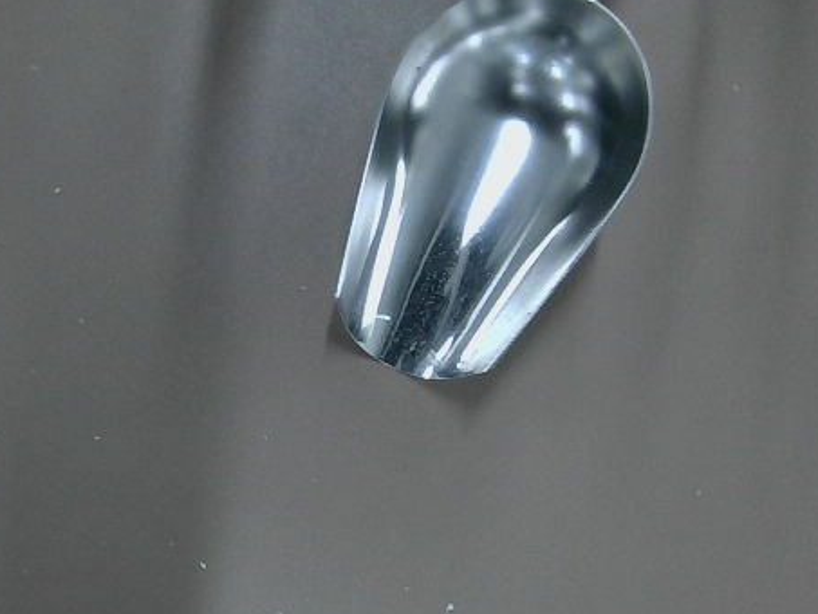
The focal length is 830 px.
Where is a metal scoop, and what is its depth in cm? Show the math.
Pixel: (508, 143)
Edges: (372, 142), (605, 219)
Apparent span = √((605 - 372)² + (219 - 142)²) = 245 px
Real span ≈ 9.3 cm
Distance = focal length × real span / apparent span = 830 × 9.3 / 245 = 31.5 cm
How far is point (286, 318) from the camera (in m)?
0.34
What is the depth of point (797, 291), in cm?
34.5
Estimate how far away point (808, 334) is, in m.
0.34
